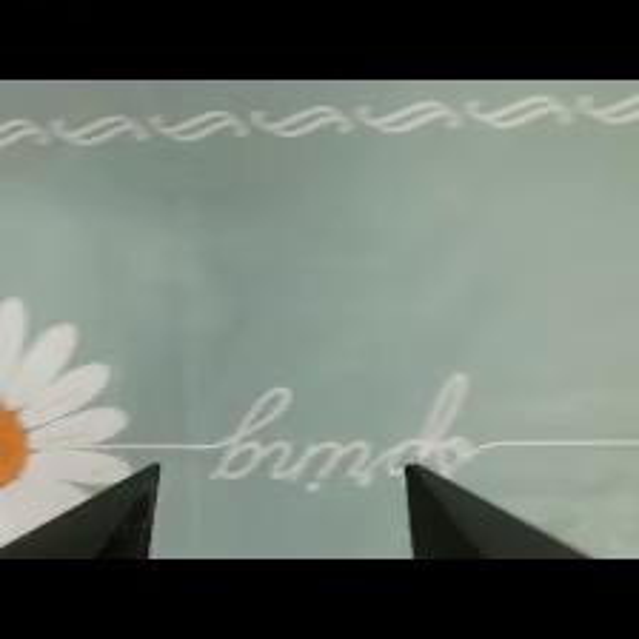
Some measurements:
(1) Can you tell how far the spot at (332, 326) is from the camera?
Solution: 24.2 centimeters
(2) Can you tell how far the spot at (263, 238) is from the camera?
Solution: 23.6 centimeters
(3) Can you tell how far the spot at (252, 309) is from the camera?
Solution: 24.3 centimeters
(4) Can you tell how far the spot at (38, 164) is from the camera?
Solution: 23.8 centimeters
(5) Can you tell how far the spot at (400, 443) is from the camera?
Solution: 25.1 centimeters
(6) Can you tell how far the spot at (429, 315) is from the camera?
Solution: 23.8 centimeters
